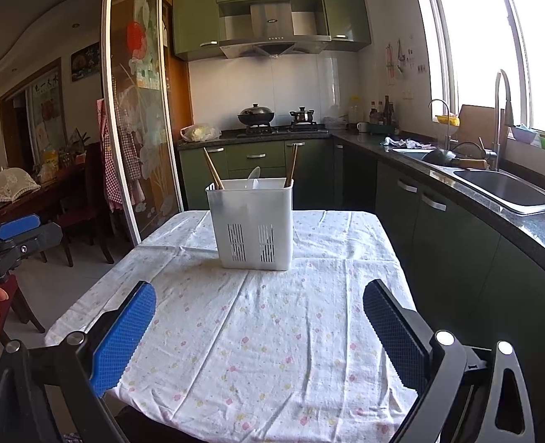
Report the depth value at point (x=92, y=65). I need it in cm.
approximately 197.7 centimeters
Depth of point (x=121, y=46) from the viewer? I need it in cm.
approximately 103.6 centimeters
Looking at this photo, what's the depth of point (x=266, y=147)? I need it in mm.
approximately 1970 millimeters
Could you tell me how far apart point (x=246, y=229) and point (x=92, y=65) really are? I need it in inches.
approximately 122.0 inches
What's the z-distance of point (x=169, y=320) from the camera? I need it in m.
approximately 0.351 meters
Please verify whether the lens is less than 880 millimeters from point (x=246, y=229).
yes
